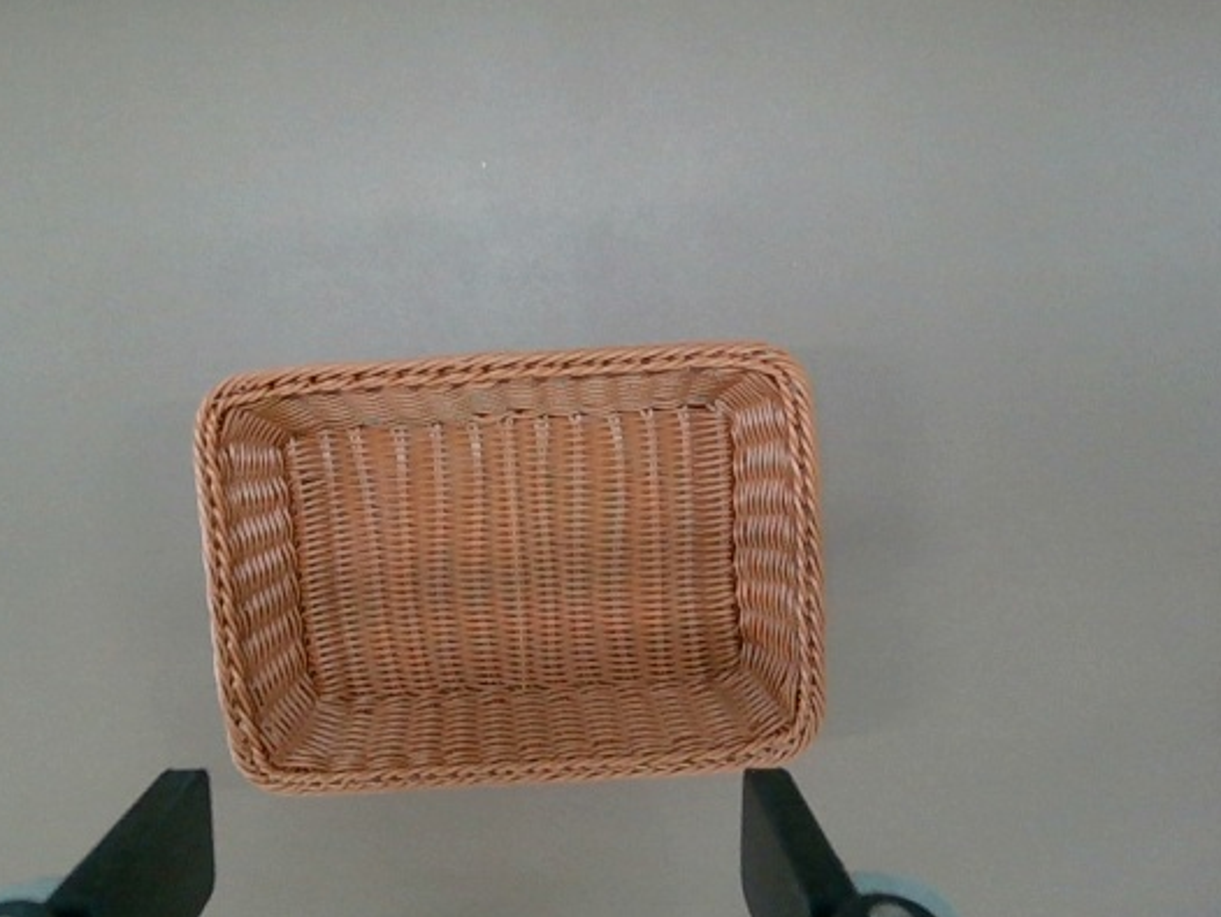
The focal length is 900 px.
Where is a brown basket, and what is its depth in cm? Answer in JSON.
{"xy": [500, 567], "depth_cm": 55.8}
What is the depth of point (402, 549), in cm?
55.7
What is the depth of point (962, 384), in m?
0.56
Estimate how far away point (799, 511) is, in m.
0.49
